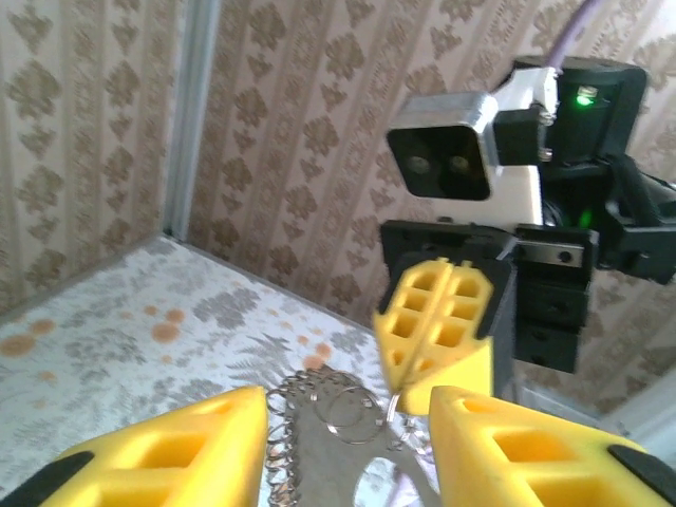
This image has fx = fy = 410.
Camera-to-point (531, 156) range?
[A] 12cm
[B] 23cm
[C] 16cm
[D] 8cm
C

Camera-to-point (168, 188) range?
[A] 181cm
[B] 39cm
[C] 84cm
C

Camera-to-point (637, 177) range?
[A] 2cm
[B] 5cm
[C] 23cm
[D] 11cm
C

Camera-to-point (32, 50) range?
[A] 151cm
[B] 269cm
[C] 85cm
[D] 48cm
D

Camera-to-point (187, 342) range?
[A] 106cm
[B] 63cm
B

